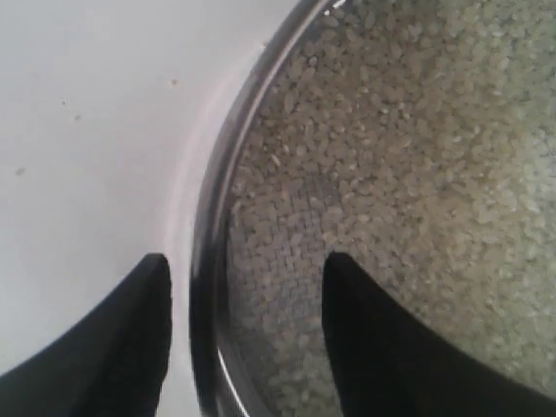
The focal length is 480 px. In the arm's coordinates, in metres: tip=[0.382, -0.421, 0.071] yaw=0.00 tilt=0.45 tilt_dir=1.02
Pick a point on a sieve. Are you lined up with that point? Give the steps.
Sieve: at (227, 392)
Where the gripper would land: (225, 267)
Gap right in the image ≈ 0.000 m
Gap up in the image ≈ -0.036 m
Image right, in the arm's axes = (cos(yaw), sin(yaw)) = (cos(0.00), sin(0.00)) = (1.000, 0.000)
Image up, in the arm's axes = (-sin(yaw), cos(yaw)) = (0.000, 1.000)
Move = gap right * image right + gap up * image up = 0.000 * (1.000, 0.000) + (-0.036) * (0.000, 1.000) = (0.000, -0.036) m
Goal = tip + move = (0.382, -0.421) + (0.000, -0.036) = (0.382, -0.457) m
Length of the move = sqrt(0.000^2 + (-0.036)^2) = 0.036 m
Lined up (within 0.02 m)? 0.036 >= 0.02, so no
